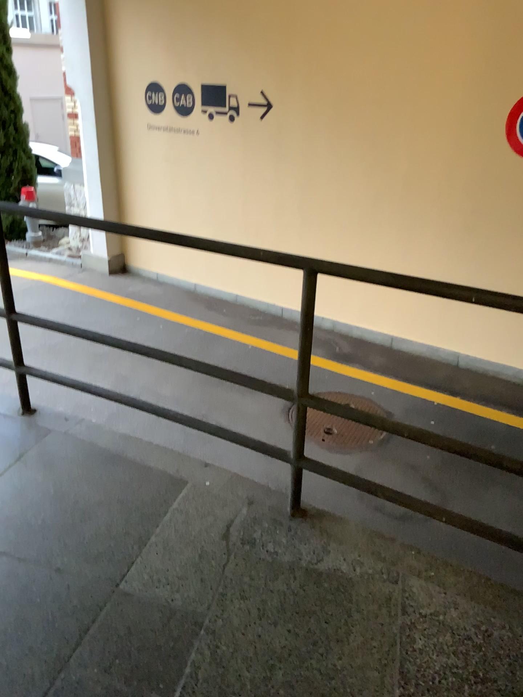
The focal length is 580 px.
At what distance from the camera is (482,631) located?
64.4 inches

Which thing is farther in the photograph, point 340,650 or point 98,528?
point 98,528

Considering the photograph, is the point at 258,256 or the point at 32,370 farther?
the point at 32,370

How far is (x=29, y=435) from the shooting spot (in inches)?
96.7

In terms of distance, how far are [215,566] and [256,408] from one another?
2.64 metres

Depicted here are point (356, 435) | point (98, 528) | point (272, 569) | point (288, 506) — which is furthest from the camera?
point (356, 435)

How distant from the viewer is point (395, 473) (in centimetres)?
369

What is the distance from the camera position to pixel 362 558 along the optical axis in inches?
73.3

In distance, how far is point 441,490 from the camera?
3.50m

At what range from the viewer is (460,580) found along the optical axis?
5.97 feet

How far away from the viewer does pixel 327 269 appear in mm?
1601

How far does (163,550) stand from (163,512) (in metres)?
0.18

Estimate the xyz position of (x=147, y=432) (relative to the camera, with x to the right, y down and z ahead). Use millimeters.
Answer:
(-743, 603, 3777)

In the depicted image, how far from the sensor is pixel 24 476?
2.20 meters

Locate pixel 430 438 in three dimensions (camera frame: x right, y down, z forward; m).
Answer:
(0.50, 0.28, 1.68)

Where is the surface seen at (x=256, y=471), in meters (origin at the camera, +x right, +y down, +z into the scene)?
(-0.03, 0.78, 3.45)

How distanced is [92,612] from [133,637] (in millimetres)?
153

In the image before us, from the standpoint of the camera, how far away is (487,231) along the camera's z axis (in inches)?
185

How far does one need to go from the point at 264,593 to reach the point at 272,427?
2493mm

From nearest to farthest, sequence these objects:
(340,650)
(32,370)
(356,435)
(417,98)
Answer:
(340,650) < (32,370) < (356,435) < (417,98)

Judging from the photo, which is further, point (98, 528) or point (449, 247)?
point (449, 247)

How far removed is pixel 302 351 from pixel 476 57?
11.9ft

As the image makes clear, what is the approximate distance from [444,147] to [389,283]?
11.7 ft
